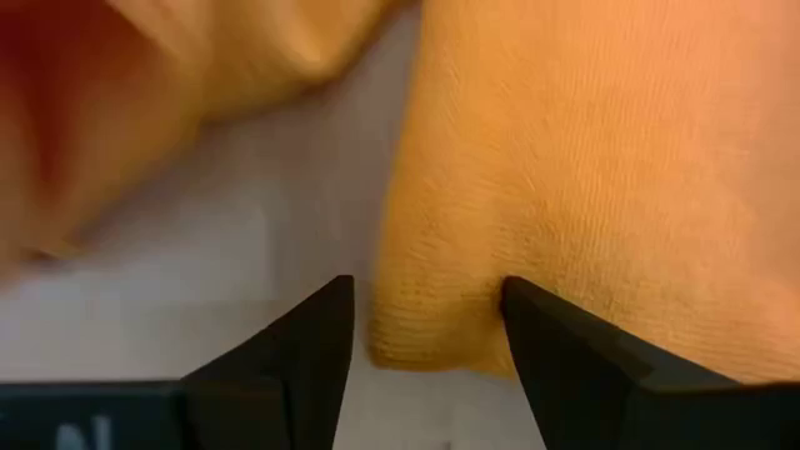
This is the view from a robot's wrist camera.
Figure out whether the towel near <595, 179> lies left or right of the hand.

Right.

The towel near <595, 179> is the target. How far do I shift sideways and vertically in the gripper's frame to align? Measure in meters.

Right: 0.043 m, then up: 0.028 m.

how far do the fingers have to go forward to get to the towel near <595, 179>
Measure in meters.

0.013 m.

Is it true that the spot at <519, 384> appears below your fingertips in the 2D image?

Yes.

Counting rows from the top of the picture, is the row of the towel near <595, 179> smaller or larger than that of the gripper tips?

Smaller.

